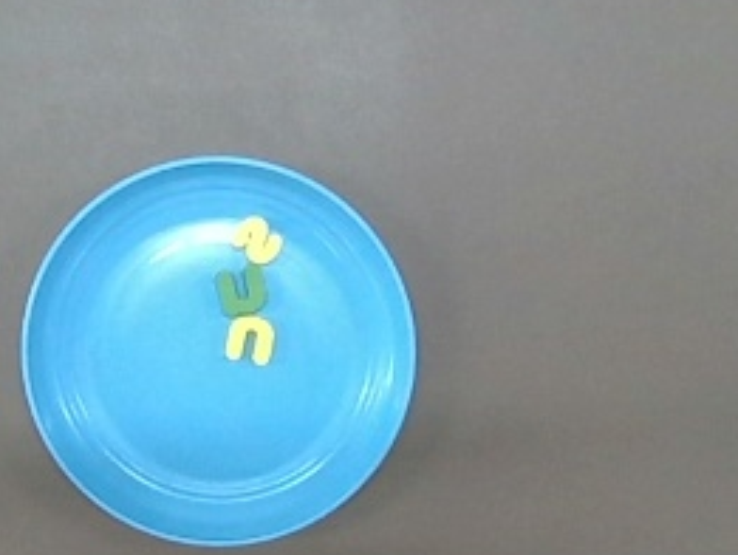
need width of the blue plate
7.7 in

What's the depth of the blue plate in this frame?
22.4 in

